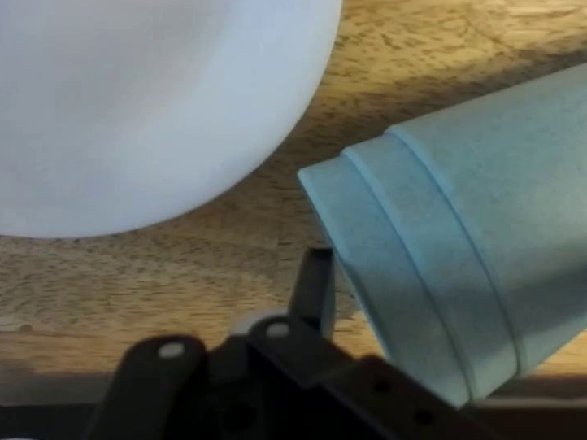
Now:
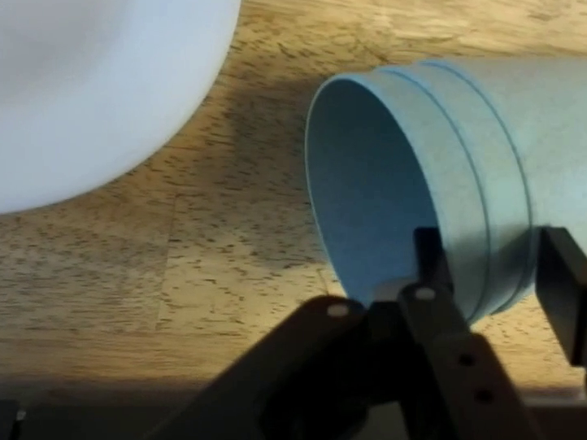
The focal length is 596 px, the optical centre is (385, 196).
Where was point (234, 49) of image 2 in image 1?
[337, 45]
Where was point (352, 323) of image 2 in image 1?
on the gripper
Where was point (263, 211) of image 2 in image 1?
hidden
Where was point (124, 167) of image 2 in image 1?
[232, 181]
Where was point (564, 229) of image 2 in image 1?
moved
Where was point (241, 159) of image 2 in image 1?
hidden
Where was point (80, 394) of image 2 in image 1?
hidden
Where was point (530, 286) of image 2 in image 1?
moved
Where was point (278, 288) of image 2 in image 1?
hidden
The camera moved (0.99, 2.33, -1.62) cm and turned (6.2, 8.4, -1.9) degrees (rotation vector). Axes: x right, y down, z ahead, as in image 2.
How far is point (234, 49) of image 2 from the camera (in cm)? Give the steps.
Match in image 1: (337, 45)
Lens distortion: small
Corrected for the turn = (337, 45) rotated by (-6.2, -8.4, 1.9) degrees = (253, 107)
Parallax in y = 107 - 49 = 58 px
Pixels from centre = 107 - 196 = -89 px
Depth = (focal length × move down - pixels from centre × move ahead) / parallax = (596 × 2.33 - (-89) × (-1.62)) / 58 = (1388.68 - 144.18) / 58 = 1244.5 / 58 = 21.5 cm
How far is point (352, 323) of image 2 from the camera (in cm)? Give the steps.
Match in image 1: it moves with the camera, so can't triangulate
Estimated depth ≈ 11.5 cm
